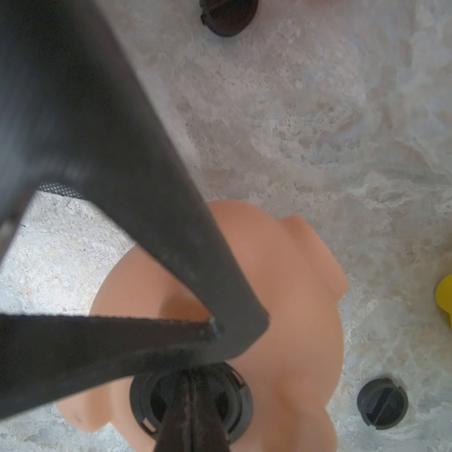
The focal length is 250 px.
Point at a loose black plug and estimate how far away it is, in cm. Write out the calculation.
Position in the image: (382, 403)
Edges: (364, 421), (400, 385)
Size in the image = sqrt((400 - 364)**2 + (421 - 385)**2) = 51 px
Physical size ~ 3.8 cm
Distance from the camera = focal length * physical size / size in the image = 250 * 3.8 / 51 = 18.6 cm
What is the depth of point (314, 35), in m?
0.170
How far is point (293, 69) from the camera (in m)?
0.172
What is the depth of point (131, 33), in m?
0.165
